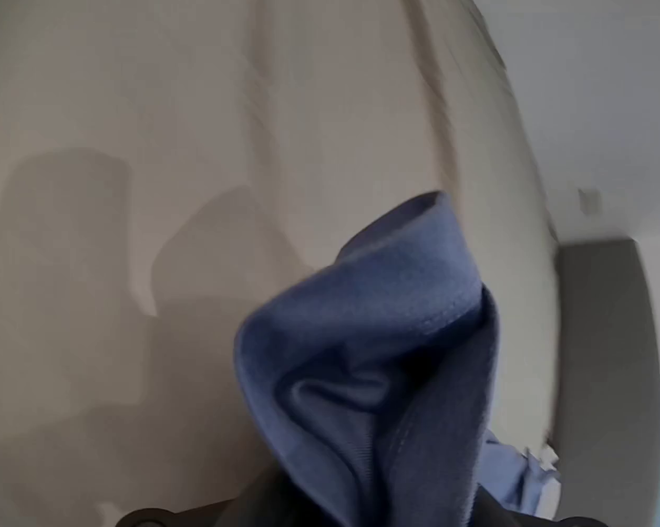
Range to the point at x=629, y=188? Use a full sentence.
From where the picture was taken, the point at x=629, y=188 is about 36.5 inches away.
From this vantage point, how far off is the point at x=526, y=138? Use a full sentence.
The image puts the point at x=526, y=138 at a depth of 38.3 inches.
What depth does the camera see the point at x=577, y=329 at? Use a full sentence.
The distance from the camera to the point at x=577, y=329 is 40.5 inches.
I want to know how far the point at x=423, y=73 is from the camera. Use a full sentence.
The depth at the point at x=423, y=73 is 10.4 inches.
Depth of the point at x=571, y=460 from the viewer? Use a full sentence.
The point at x=571, y=460 lies at roughly 27.3 inches from the camera.
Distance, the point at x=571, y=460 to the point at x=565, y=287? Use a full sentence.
The segment joining the point at x=571, y=460 and the point at x=565, y=287 has a length of 34.2 inches.
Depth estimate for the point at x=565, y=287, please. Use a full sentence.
From where the picture was taken, the point at x=565, y=287 is about 47.5 inches away.
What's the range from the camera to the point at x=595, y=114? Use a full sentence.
The range from the camera to the point at x=595, y=114 is 32.4 inches.
